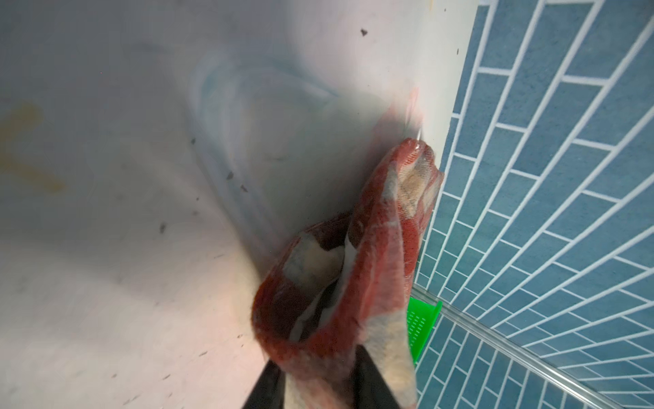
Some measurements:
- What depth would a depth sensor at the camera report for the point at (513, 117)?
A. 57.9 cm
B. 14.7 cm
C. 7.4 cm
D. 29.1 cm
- D
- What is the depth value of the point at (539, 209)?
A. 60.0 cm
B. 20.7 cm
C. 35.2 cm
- C
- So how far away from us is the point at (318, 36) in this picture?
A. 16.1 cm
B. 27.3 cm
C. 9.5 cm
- C
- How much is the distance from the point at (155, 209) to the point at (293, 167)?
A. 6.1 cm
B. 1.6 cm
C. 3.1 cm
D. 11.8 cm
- A
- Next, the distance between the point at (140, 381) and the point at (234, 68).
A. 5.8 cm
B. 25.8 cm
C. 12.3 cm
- C
